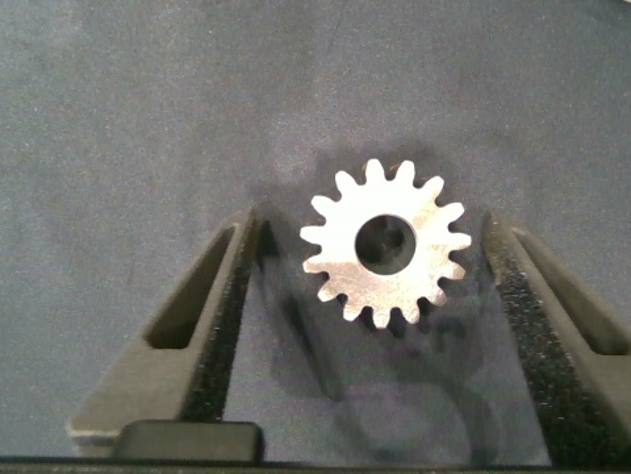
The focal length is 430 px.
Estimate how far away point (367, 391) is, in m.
0.13
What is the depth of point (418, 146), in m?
0.12
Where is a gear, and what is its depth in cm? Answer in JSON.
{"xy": [385, 241], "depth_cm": 12.5}
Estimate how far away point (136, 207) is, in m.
0.12
